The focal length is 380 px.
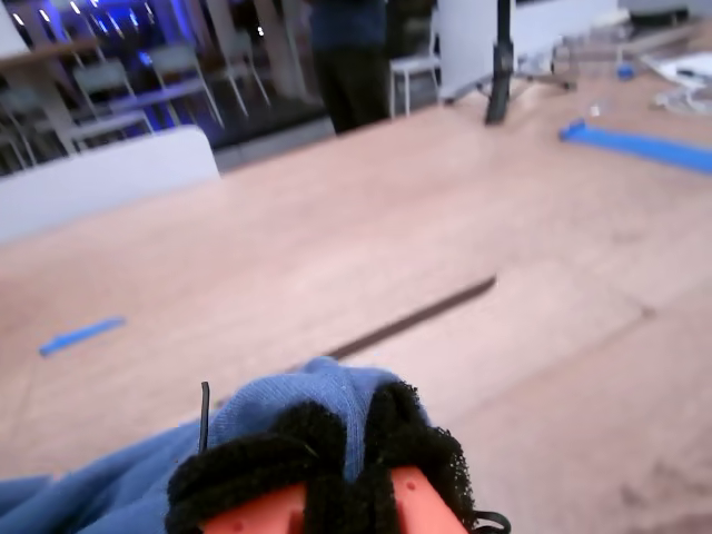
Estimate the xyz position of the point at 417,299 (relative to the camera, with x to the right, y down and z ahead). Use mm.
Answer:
(70, 25, 284)

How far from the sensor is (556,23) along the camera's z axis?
1450 millimetres

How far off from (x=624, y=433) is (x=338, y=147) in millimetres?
608

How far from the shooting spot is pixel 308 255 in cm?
37.5

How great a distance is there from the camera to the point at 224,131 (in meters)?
3.19

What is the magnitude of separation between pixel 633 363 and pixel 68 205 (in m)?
0.73

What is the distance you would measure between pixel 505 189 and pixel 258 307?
287 mm

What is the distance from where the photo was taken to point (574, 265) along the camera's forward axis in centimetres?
27.8

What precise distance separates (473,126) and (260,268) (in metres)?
0.46

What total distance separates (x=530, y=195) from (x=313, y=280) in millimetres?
239

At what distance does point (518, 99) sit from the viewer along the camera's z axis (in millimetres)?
693

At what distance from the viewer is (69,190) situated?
608 millimetres

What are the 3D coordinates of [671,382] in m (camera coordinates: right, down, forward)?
(0.174, 0.058, 0.186)

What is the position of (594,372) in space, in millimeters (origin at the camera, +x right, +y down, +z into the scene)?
(145, 57, 202)

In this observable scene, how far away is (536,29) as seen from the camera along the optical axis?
4.825ft

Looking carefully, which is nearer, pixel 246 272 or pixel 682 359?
pixel 682 359

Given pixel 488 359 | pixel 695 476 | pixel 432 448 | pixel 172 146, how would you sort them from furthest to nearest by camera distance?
1. pixel 172 146
2. pixel 488 359
3. pixel 695 476
4. pixel 432 448

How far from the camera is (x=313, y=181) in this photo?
556 mm

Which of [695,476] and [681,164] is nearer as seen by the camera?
[695,476]

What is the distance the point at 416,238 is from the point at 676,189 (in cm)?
23.0

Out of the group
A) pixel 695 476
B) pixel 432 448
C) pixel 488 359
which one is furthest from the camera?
pixel 488 359

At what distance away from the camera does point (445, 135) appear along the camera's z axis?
61.6 cm

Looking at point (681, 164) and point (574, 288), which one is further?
point (681, 164)
